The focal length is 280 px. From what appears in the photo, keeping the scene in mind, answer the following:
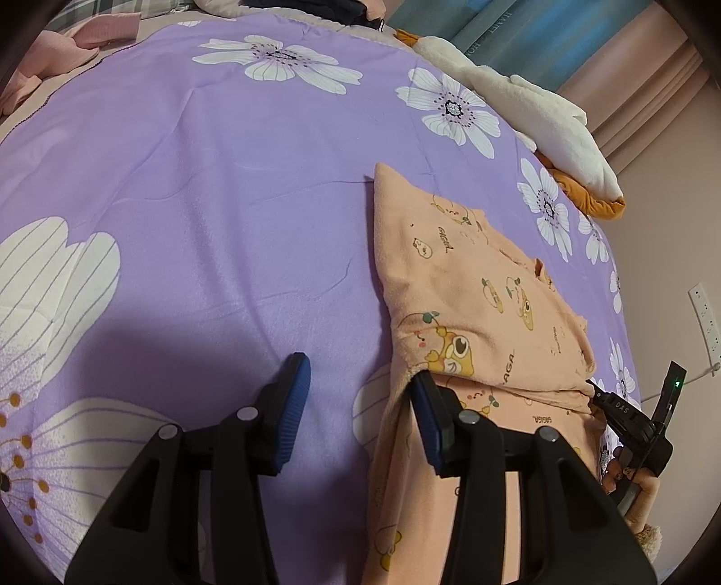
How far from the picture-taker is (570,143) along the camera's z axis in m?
0.476

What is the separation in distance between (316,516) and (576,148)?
835 mm

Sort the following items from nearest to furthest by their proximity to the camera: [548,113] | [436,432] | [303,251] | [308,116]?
[436,432]
[303,251]
[308,116]
[548,113]

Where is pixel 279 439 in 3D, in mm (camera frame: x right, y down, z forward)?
(-23, 41, 68)

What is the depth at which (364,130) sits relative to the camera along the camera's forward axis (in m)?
0.250

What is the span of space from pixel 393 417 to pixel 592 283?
71.3 cm

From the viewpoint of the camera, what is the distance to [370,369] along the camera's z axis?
124 mm

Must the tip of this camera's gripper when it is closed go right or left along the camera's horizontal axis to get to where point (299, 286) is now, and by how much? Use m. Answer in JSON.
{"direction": "left", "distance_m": 0.028}

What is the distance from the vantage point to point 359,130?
0.793 ft

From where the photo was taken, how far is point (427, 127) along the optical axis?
14.38 inches

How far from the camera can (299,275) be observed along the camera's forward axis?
0.422 feet

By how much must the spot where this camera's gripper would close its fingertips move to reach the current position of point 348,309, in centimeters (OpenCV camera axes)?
(-0.6, -2.7, 0.3)

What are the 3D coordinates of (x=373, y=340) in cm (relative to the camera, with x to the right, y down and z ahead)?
(0.6, 2.3, 13.2)

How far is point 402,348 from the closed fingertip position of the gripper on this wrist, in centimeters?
2.4

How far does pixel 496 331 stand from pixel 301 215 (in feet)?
0.404

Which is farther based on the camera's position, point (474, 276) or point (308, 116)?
point (308, 116)

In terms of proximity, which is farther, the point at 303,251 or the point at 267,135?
the point at 267,135

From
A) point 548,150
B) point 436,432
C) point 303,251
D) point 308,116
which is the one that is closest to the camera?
point 436,432

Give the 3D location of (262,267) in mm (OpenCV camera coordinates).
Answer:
(-45, -12, 119)

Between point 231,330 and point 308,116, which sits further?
point 308,116

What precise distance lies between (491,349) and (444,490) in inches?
2.92

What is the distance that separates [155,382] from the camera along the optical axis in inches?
2.85

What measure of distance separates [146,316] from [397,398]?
10.3 centimetres

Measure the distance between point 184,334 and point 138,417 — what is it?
0.036m

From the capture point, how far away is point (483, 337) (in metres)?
0.127

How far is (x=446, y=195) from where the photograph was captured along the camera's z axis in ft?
0.858

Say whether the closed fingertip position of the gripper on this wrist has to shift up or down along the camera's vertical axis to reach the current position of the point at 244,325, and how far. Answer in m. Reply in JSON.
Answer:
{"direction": "up", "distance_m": 0.022}
